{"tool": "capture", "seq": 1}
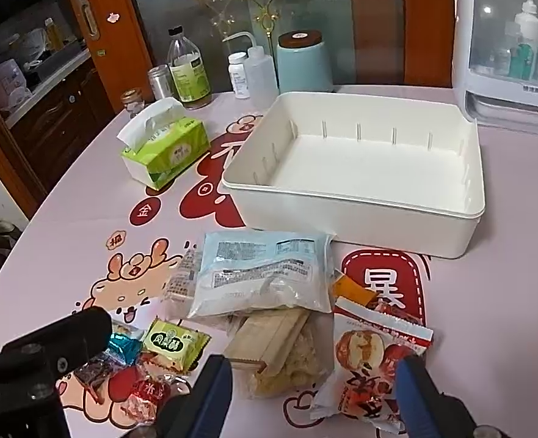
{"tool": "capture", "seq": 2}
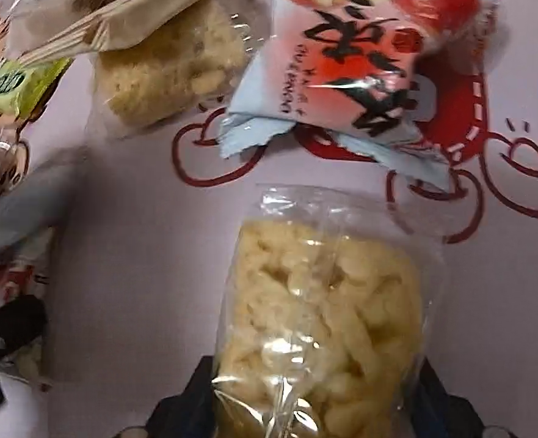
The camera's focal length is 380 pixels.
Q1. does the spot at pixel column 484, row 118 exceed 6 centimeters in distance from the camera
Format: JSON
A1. {"estimate": true}

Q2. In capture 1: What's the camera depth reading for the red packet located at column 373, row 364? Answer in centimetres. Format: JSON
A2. {"estimate_cm": 29.8}

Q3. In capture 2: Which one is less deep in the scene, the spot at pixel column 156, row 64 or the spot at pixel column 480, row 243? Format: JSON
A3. {"estimate": "spot at pixel column 480, row 243"}

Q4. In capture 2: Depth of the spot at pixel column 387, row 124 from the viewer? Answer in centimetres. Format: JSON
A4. {"estimate_cm": 10.7}

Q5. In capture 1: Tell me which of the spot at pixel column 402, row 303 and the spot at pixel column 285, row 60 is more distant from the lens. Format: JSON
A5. {"estimate": "spot at pixel column 285, row 60"}

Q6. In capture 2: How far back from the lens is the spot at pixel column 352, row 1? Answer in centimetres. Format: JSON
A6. {"estimate_cm": 10.7}

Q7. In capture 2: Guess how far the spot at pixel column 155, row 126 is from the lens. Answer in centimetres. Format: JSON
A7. {"estimate_cm": 17.1}

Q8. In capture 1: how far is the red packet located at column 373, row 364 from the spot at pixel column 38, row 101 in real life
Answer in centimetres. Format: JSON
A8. {"estimate_cm": 172.0}

